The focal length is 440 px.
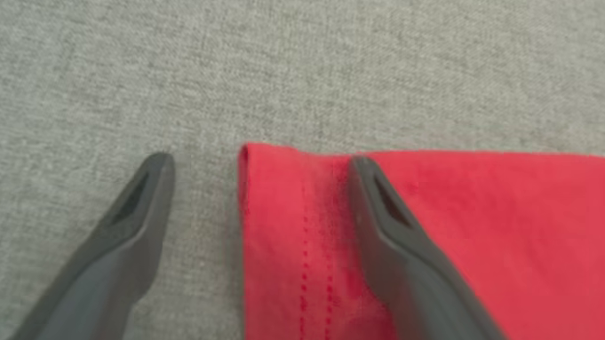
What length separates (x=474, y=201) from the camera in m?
0.12

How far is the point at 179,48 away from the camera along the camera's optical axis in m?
0.11

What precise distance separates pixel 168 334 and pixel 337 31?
0.294 feet

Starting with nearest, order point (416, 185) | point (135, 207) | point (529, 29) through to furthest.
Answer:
point (135, 207) → point (416, 185) → point (529, 29)

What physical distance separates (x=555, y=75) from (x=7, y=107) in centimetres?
15.6

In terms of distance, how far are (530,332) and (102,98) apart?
0.381 ft

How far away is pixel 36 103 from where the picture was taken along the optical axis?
0.09 metres

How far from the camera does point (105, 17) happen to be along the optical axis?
0.342 ft

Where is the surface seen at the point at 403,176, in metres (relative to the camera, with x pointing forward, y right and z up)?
(0.112, 0.025, -0.001)

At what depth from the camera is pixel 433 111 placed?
0.406 feet

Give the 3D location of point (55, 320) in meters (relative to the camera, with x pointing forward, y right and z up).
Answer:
(0.060, -0.036, -0.022)

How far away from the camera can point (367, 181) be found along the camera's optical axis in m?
0.10

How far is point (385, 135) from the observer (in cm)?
11.7

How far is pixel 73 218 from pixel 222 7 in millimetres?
67

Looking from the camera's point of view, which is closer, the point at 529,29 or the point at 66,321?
the point at 66,321

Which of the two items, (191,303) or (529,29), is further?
(529,29)

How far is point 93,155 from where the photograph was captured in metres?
0.09
